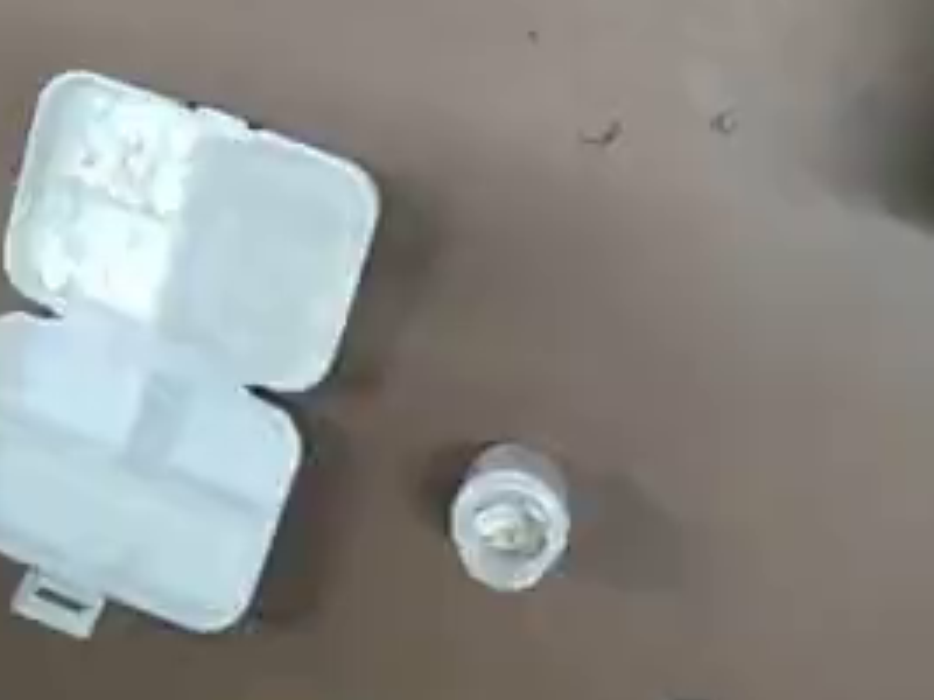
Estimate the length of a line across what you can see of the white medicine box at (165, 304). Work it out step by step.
Real size ≈ 16.5 cm
Edge pixels: (69, 633), (222, 112)
Size in the image = √((222 − 69)² + (633 − 112)²) = 543 px
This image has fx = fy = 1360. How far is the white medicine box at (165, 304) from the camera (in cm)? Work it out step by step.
Distance = focal length × real size / size in the image = 1360 × 16.5 / 543 = 41.3 cm
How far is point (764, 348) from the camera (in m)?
0.41
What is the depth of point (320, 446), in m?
0.43
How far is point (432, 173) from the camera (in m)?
0.42
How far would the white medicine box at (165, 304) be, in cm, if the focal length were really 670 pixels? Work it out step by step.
Distance = focal length × real size / size in the image = 670 × 16.5 / 543 = 20.4 cm
